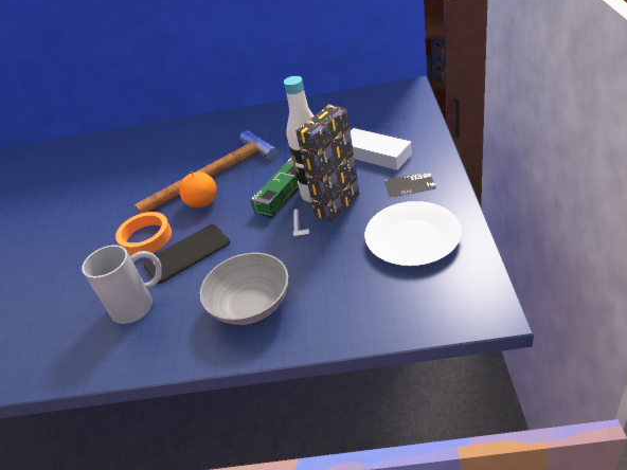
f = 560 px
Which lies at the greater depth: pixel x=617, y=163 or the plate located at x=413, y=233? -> the plate located at x=413, y=233
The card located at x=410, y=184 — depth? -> 103.4 cm
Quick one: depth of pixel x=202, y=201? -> 106.0 cm
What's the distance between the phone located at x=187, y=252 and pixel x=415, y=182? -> 42.9 cm
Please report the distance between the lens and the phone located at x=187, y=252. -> 98.7 cm
